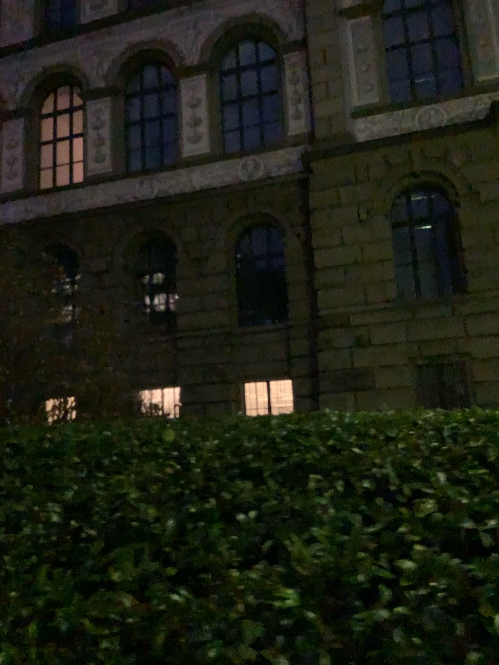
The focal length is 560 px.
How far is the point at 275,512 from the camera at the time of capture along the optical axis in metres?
1.67

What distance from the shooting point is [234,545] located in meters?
1.56

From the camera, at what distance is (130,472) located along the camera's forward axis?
1.91 m

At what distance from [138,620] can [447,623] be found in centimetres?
73

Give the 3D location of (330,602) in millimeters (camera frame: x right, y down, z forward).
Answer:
(198, 672, 1351)

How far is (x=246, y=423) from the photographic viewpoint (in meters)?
2.44

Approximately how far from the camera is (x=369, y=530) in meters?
1.50

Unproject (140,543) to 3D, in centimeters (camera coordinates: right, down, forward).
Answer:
(-32, 64, 164)

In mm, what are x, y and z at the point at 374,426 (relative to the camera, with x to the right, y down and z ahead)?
(485, 388, 2148)

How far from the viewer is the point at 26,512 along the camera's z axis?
1.82 meters

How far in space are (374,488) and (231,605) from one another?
0.63 metres

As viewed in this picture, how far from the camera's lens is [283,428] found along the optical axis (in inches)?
89.4

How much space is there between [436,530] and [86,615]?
3.04 ft

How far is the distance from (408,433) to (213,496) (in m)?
0.75

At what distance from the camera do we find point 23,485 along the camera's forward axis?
200cm

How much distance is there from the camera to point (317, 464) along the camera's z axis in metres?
1.90

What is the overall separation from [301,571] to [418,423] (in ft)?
3.07
